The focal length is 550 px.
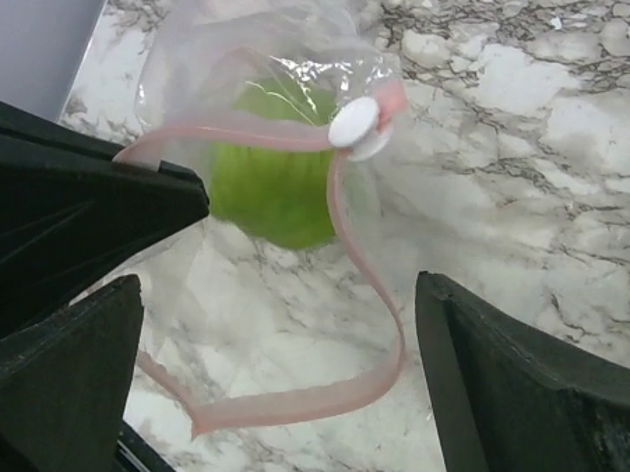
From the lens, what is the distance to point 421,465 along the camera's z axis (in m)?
0.34

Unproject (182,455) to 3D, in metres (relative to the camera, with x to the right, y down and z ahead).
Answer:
(-0.105, 0.173, 0.432)

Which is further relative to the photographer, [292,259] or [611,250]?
[292,259]

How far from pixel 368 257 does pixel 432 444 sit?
4.81 inches

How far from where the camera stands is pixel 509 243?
0.33m

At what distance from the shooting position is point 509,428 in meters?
0.09

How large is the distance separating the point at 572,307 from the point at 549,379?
0.830 ft

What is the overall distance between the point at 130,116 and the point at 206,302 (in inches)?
8.33

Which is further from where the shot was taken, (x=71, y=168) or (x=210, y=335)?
(x=210, y=335)

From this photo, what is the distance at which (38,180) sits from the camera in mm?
143

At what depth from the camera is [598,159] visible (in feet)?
1.01

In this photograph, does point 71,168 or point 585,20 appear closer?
point 71,168

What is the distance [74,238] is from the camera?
159 millimetres

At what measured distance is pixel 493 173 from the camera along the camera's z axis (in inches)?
13.30

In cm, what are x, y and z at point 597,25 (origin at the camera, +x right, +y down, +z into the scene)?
(16.6, -12.3, 31.8)

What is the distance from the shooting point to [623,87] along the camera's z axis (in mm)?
307

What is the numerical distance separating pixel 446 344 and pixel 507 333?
0.078ft
